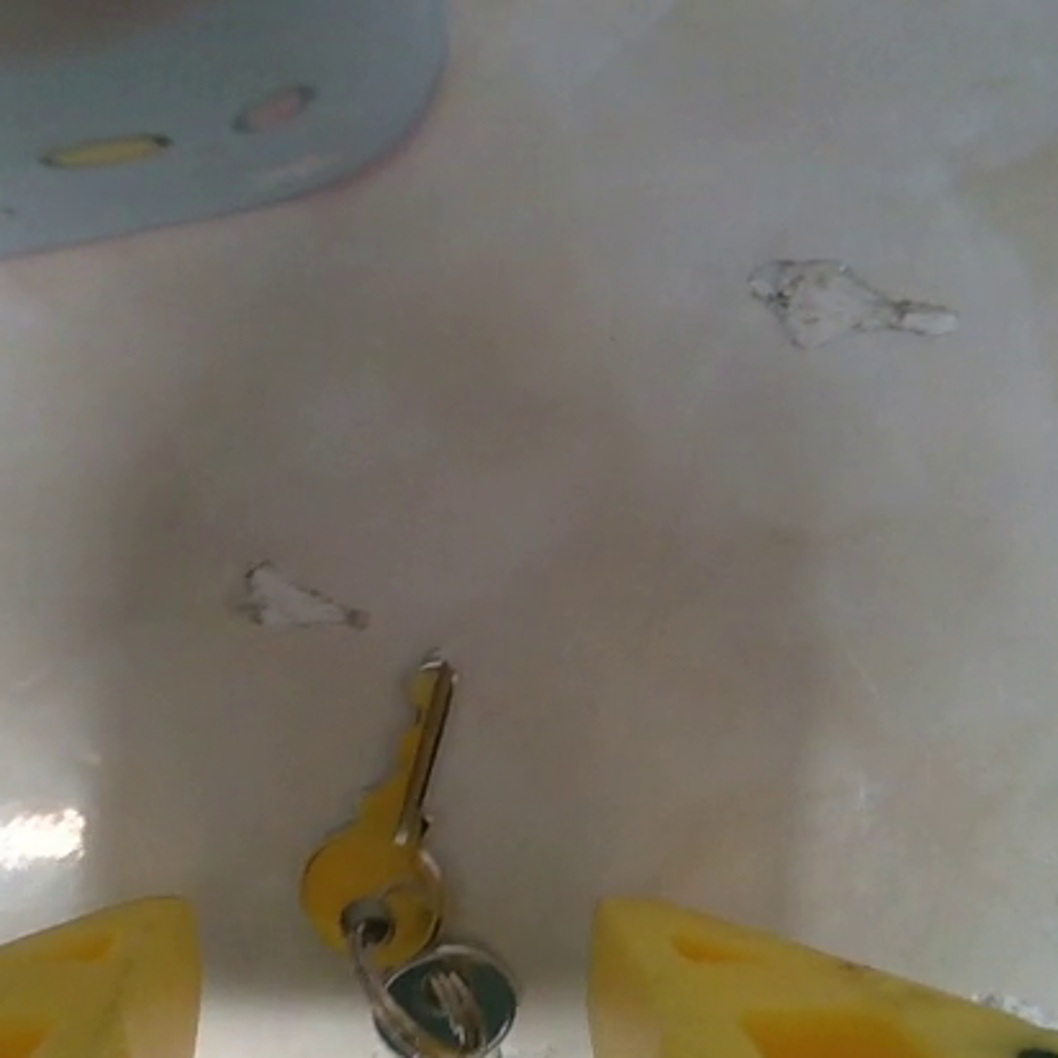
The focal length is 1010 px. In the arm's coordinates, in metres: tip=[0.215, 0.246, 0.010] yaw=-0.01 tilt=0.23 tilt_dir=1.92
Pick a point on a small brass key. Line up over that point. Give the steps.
Small brass key: at (404, 789)
Going straight down, the gripper lands at: (397, 926)
Offset right in the image ≈ 0.001 m
Offset up in the image ≈ 0.013 m
Image right, in the arm's axes = (cos(yaw), sin(yaw)) = (cos(-0.01), sin(-0.01)) = (1.000, -0.010)
Image up, in the arm's axes = (-sin(yaw), cos(yaw)) = (0.010, 1.000)
Move = offset right * image right + offset up * image up = 0.001 * (1.000, -0.010) + 0.013 * (0.010, 1.000) = (0.001, 0.013) m
Goal = tip + move = (0.215, 0.246) + (0.001, 0.013) = (0.216, 0.259) m
Length of the move = sqrt(0.001^2 + 0.013^2) = 0.013 m
Already lined up (within 0.02 m)? 0.013 < 0.02, so yes
